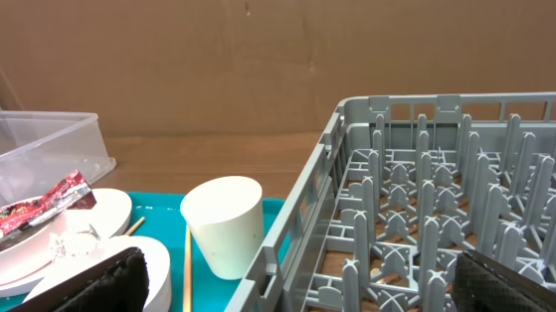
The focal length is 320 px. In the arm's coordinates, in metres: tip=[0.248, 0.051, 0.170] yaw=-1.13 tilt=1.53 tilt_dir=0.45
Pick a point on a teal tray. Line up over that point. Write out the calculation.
Teal tray: at (155, 205)
Going straight down, the gripper lands: below the picture
Error right in the picture ≈ -0.237 m
Error up in the picture ≈ 0.310 m
Picture right, in the arm's axes = (cos(yaw), sin(yaw)) = (cos(-1.13), sin(-1.13)) = (0.427, -0.904)
Picture up, in the arm's axes = (-sin(yaw), cos(yaw)) = (0.904, 0.427)
Move = error right * picture right + error up * picture up = -0.237 * (0.427, -0.904) + 0.310 * (0.904, 0.427) = (0.179, 0.347) m
New position = tip + move = (0.248, 0.051) + (0.179, 0.347) = (0.427, 0.398) m
Distance to move = sqrt(0.179^2 + 0.347^2) = 0.390 m
Lined up before moving (within 0.02 m)? 0.390 >= 0.02, so no
